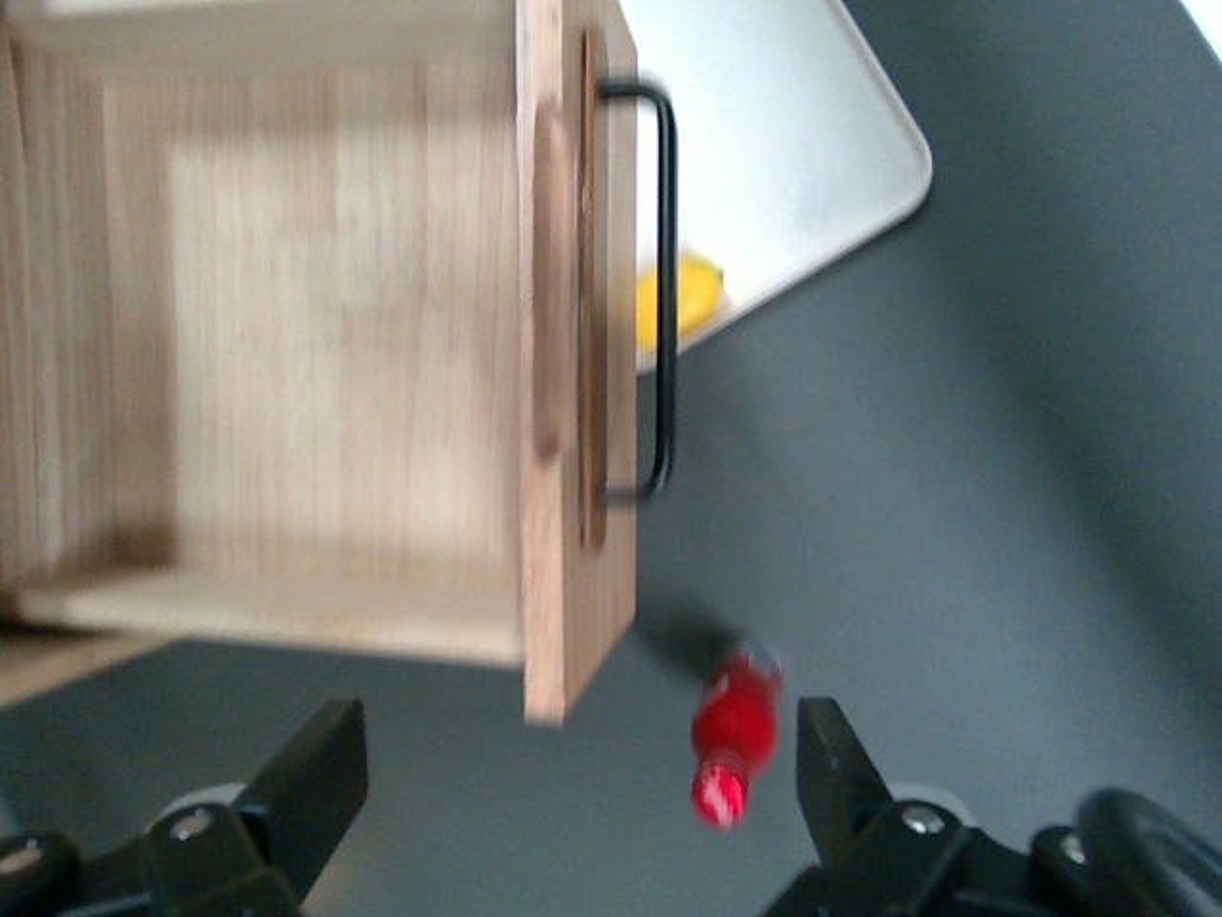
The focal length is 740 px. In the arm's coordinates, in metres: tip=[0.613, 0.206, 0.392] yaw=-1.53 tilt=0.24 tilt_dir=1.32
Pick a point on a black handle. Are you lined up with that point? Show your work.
Black handle: at (613, 90)
Where the gripper would land: (733, 495)
Offset right in the picture ≈ -0.018 m
Offset up in the picture ≈ 0.182 m
Picture right, in the arm's axes = (cos(yaw), sin(yaw)) = (cos(-1.53), sin(-1.53)) = (0.041, -0.999)
Picture up, in the arm's axes = (-sin(yaw), cos(yaw)) = (0.999, 0.041)
Move = offset right × picture right + offset up × picture up = -0.018 × (0.041, -0.999) + 0.182 × (0.999, 0.041) = (0.181, 0.025) m
Goal = tip + move = (0.613, 0.206) + (0.181, 0.025) = (0.794, 0.231) m
Length of the move = √(0.181² + 0.025²) = 0.183 m
Lined up (within 0.02 m)? 0.183 ≥ 0.02, so no
